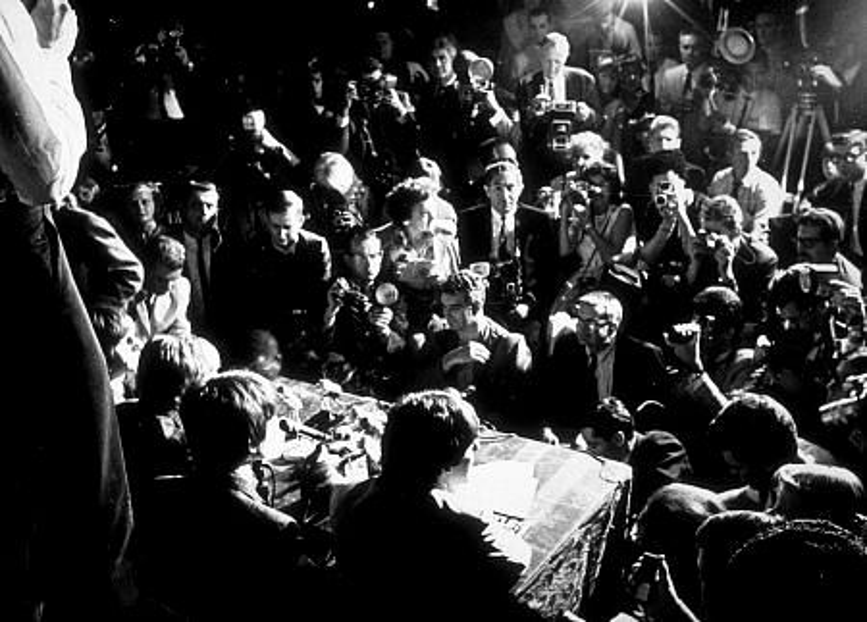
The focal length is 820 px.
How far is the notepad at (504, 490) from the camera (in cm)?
224.4
